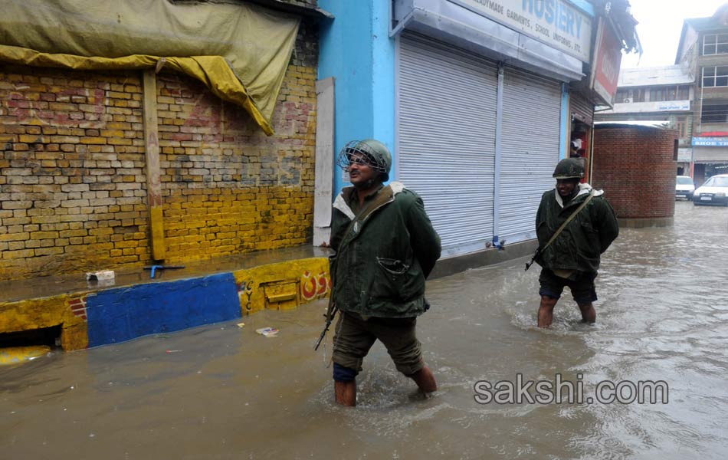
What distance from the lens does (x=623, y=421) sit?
10.7 ft

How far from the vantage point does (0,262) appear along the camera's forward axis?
15.8ft

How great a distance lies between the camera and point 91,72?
17.1 feet

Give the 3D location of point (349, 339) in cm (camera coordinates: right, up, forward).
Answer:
(-9, -68, 323)

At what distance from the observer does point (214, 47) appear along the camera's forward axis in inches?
234

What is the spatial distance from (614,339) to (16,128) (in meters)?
5.98

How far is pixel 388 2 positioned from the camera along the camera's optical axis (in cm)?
675

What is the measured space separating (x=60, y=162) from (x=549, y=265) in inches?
190

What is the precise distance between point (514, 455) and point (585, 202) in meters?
2.72

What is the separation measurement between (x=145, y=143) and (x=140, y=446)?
360cm

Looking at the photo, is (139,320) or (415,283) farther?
(139,320)

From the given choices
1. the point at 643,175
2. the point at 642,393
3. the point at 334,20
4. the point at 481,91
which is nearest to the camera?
the point at 642,393

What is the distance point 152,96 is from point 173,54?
524mm

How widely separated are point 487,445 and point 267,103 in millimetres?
4793

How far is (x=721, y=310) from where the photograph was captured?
19.6 feet

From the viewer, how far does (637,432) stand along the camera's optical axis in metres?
3.12

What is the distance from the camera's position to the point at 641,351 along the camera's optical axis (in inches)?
181

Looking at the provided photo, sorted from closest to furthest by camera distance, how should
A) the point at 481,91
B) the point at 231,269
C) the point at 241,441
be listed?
1. the point at 241,441
2. the point at 231,269
3. the point at 481,91

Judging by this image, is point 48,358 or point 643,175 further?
point 643,175

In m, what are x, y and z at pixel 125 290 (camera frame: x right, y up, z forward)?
(-2.11, -0.54, 4.59)

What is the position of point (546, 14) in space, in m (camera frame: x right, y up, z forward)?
(3.38, 3.97, 9.59)

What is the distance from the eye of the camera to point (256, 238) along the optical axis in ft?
21.9

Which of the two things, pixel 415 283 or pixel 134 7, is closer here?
pixel 415 283
